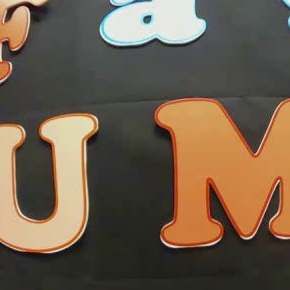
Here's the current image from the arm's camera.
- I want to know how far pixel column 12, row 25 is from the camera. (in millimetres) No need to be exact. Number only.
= 750
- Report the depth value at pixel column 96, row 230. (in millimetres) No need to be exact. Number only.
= 625
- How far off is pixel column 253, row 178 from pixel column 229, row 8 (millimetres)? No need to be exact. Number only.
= 451
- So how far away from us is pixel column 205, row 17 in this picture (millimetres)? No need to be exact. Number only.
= 677
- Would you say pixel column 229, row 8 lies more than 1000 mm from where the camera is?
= no
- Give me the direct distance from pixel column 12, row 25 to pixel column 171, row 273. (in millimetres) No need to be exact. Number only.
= 790
